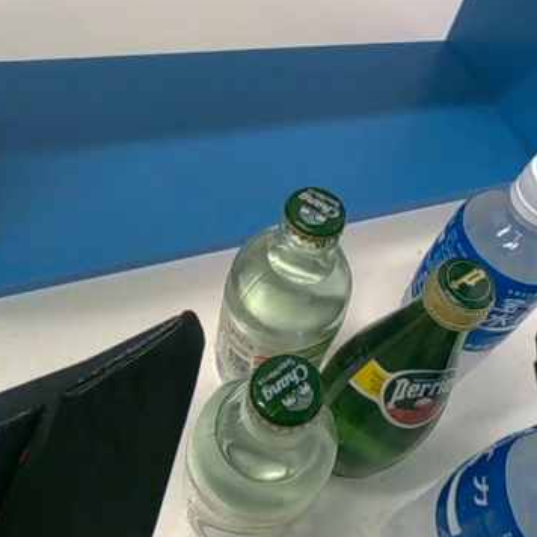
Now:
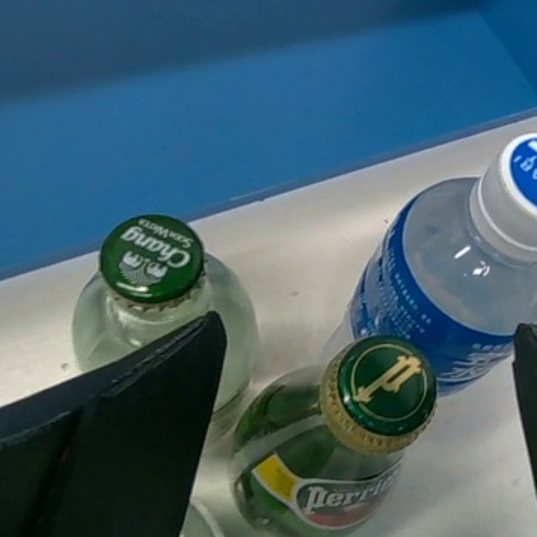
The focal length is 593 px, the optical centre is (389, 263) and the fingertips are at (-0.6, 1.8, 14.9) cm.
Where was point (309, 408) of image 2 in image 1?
[407, 318]
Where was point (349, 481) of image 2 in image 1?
[427, 370]
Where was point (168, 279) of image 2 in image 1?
[327, 224]
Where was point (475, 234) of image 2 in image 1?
[514, 213]
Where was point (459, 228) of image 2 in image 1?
[501, 213]
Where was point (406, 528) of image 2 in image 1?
[434, 482]
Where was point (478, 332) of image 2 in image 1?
[513, 280]
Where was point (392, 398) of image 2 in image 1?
[471, 289]
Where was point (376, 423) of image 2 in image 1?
[462, 300]
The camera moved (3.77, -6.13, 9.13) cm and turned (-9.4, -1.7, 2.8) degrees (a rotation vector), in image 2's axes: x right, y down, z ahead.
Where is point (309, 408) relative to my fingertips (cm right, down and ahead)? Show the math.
In image 1: (407, 318)
Lens distortion: small
Corrected for the turn = (407, 318) rotated by (9.4, 1.7, -2.8) degrees = (425, 219)
Disparity in y = 219 − 408 = -189 px
Pixels from centre = 219 − 263 = -44 px
Depth = (focal length × move down − pixels from centre × move ahead) ÷ disparity = (593 × (-6.13) − (-44) × 9.13) ÷ (-189) = (-3635.09 − (-401.72)) ÷ (-189) = -3233.37 ÷ (-189) = 17.1 cm
Right of the camera = (x − centre x) × depth ÷ focal length = (309 − 389) × 17.1 ÷ 593 = -2.3 cm
Down from the camera = (y − centre y) × depth ÷ focal length = (408 − 263) × 17.1 ÷ 593 = 4.2 cm
Offset = (right, down, depth) − fingertips = (-2.3, 4.2, 17.1) − (-0.6, 1.8, 14.9) = (-1.7, 2.4, 2.2) cm
Between the fingers? no
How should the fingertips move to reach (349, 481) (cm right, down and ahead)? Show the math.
In image 1: (427, 370)
Lens distortion: small
Corrected for the turn = (427, 370) rotated by (9.4, 1.7, -2.8) degrees = (447, 269)
Disparity in y = 269 − 481 = -212 px
Pixels from centre = 269 − 263 = 6 px
Depth = (focal length × move down − pixels from centre × move ahead) ÷ disparity = (593 × (-6.13) − 6 × 9.13) ÷ (-212) = (-3635.09 − 54.78) ÷ (-212) = -3689.87 ÷ (-212) = 17.4 cm
Right of the camera = (x − centre x) × depth ÷ focal length = (349 − 389) × 17.4 ÷ 593 = -1.2 cm
Down from the camera = (y − centre y) × depth ÷ focal length = (481 − 263) × 17.4 ÷ 593 = 6.4 cm
Offset = (right, down, depth) − fingertips = (-1.2, 6.4, 17.4) − (-0.6, 1.8, 14.9) = (-0.6, 4.6, 2.5) cm
Between the fingers? no
